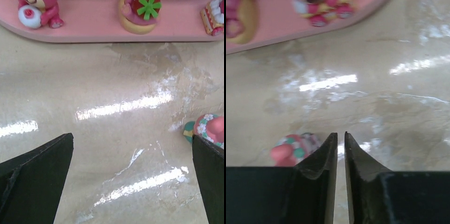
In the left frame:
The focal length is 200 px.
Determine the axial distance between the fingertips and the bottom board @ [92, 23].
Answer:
It's 15.7 centimeters.
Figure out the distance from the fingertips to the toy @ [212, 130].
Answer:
That's about 12.2 centimeters.
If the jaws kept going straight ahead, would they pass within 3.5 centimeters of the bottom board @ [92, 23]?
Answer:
no
